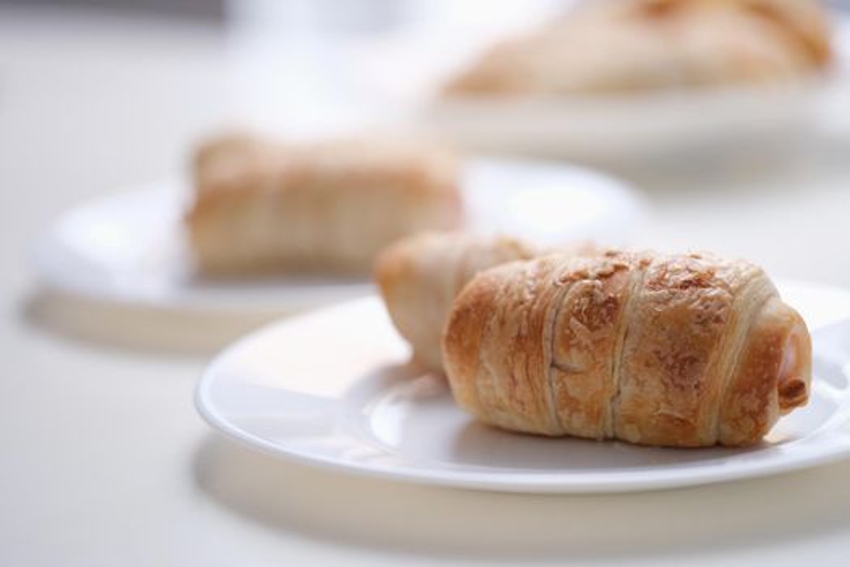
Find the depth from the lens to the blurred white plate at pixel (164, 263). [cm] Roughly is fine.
The depth is 73 centimetres.

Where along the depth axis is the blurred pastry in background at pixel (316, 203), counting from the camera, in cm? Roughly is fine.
72 centimetres.

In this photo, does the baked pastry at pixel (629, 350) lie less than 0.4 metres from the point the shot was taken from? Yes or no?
No

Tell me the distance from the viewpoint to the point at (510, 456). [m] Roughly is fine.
About 0.54 metres.

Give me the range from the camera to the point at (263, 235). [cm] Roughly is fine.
Depth: 72 centimetres.

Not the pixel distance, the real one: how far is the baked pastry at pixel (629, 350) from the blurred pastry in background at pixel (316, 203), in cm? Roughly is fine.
Somewhere around 22 centimetres.

